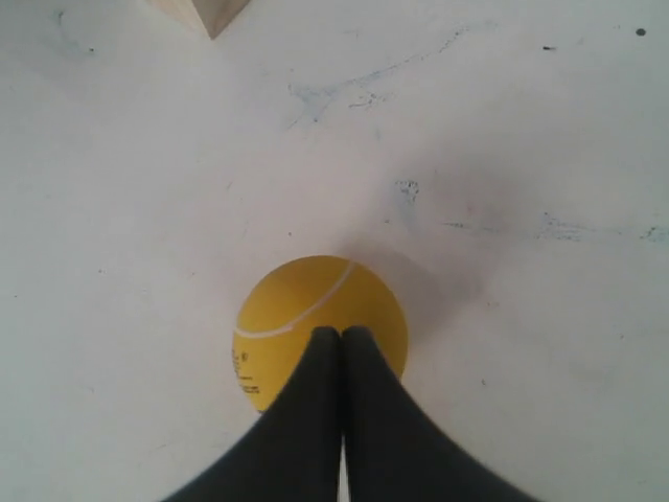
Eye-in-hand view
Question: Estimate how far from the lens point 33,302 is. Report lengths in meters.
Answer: About 0.228 m

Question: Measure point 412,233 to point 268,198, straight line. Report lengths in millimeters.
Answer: About 67 mm

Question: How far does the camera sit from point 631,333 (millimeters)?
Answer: About 194 mm

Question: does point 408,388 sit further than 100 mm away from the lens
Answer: Yep

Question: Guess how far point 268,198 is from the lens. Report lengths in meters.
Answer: About 0.233 m

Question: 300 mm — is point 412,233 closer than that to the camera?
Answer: Yep

